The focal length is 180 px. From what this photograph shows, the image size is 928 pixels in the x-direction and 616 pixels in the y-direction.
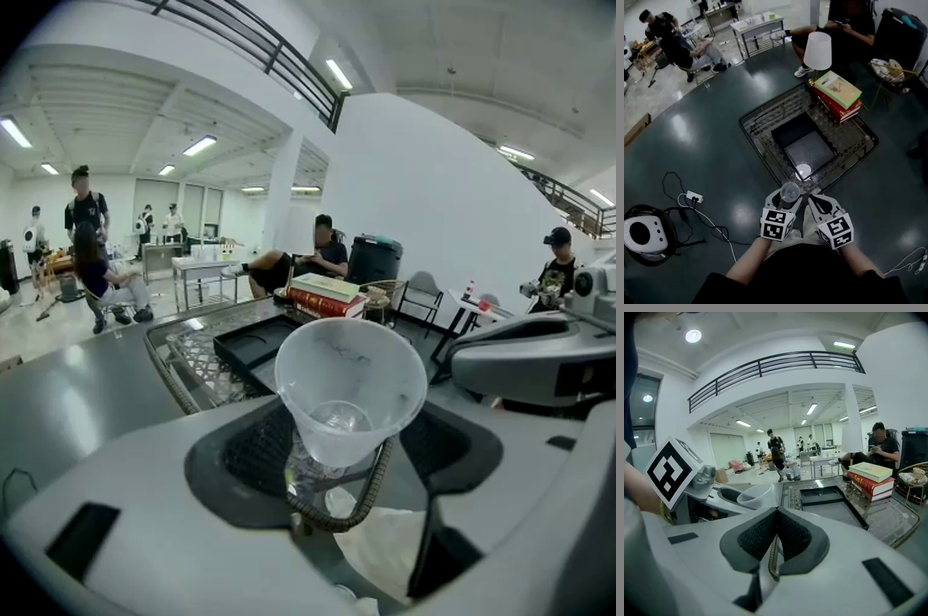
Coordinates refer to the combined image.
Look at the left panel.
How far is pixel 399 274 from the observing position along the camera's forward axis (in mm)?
2416

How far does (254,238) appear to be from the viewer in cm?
566.7

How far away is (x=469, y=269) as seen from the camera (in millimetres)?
1826

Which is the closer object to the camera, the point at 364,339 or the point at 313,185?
the point at 364,339

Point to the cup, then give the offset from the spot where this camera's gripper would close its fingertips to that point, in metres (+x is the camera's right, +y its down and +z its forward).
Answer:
(346, 387), offset (-0.005, -0.005, -0.003)

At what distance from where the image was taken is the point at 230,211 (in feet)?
17.28

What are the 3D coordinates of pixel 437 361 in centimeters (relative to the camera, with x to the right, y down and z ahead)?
(128.4, 55.4, 150.5)

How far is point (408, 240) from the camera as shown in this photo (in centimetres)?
223.2

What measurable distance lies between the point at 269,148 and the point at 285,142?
1010 mm

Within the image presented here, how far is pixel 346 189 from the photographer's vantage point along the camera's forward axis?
8.483 feet

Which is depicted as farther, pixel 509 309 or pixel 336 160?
pixel 336 160

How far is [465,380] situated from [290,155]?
2985 mm

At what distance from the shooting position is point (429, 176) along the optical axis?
1.84 meters

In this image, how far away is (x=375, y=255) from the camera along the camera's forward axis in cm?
185.7

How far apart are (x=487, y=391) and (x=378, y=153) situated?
333.7 cm

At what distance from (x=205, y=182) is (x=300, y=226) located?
622.6cm

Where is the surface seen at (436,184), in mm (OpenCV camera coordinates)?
(1686, -1731, 1820)

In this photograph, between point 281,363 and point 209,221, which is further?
point 209,221
